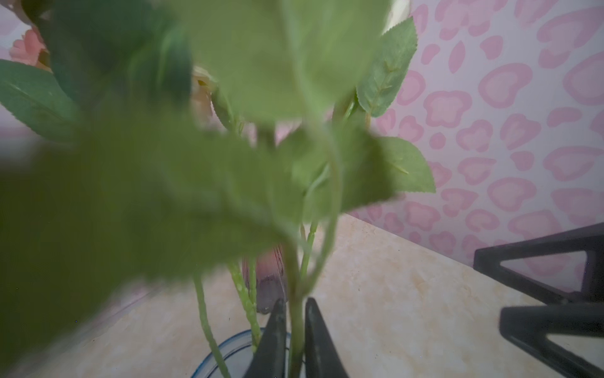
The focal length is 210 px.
The distance separating the green stem at column 254, row 331 from the fingertips is 8.4 centimetres.
Measured against the claw, the vase at column 240, row 351 lies left.
For the fingertips to be even with the vase at column 240, row 351, the arm must advance 2.5 centimetres.
In my own camera frame, to point at the vase at column 240, row 351 I have to go down.
